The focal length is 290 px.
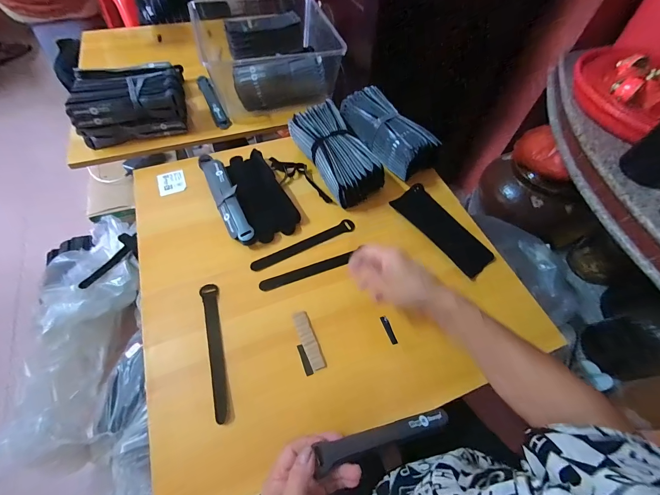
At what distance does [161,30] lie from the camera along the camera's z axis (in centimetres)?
89.0

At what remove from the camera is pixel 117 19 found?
132.2 cm

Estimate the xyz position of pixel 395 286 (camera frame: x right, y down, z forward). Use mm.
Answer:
(78, 46, 348)

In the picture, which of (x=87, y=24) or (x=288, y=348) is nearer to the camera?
(x=288, y=348)

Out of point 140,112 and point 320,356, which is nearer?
point 320,356

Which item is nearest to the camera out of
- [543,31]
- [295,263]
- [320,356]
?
[320,356]

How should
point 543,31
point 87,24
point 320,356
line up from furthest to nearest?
point 87,24 → point 543,31 → point 320,356

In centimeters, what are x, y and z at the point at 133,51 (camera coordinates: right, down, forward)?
(-55.0, -55.0, 82.2)

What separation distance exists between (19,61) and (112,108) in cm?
197.4

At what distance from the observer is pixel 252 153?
0.602 metres

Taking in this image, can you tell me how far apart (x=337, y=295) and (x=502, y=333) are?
0.765 feet

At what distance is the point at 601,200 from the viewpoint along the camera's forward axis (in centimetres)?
54.7

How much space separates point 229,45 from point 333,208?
0.620m

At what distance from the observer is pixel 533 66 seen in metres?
0.831

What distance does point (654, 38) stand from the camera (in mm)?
742

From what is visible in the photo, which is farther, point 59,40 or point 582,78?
point 59,40

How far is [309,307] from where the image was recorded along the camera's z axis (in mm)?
466

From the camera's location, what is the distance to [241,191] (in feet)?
1.726

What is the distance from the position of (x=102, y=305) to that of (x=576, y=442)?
95.3cm

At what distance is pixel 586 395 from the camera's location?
11.85 inches

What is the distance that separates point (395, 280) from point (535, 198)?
2.459ft

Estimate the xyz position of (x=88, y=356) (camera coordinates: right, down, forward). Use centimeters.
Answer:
(-65.6, 29.6, 79.5)

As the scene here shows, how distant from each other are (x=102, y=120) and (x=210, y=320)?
1.534 feet
